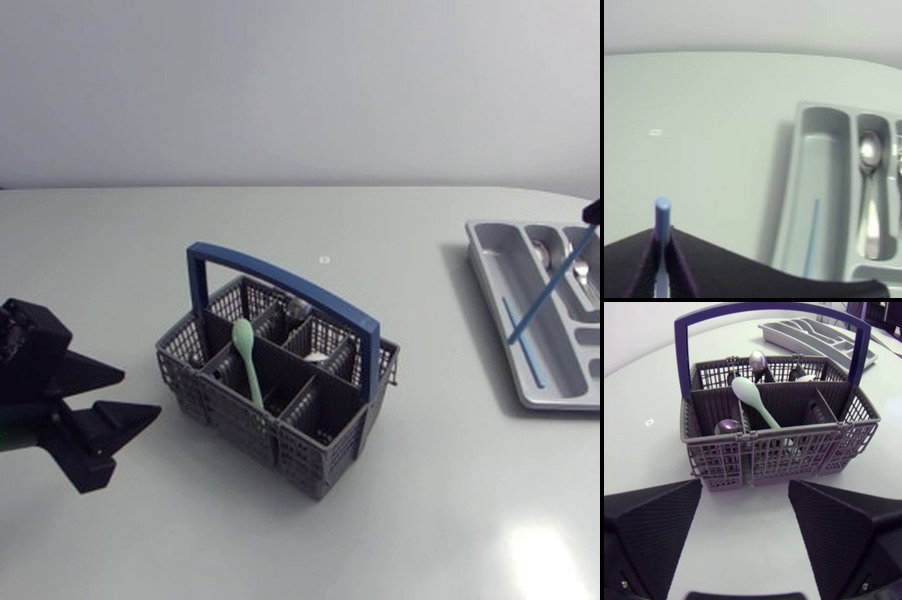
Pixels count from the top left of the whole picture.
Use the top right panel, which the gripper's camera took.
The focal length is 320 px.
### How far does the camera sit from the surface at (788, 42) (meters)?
About 0.677 meters.

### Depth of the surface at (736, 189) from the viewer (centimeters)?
Roughly 45.0 centimeters.

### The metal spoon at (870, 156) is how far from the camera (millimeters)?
Somewhere near 459 millimeters.

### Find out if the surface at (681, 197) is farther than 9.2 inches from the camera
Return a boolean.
true

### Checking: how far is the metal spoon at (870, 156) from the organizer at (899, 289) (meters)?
Estimated: 0.198 meters.

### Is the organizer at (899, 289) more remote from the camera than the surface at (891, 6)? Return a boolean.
false

